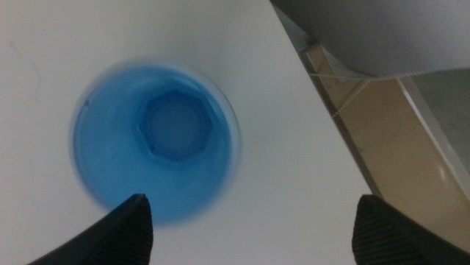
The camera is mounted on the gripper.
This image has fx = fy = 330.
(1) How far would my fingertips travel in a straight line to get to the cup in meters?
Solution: 0.112 m
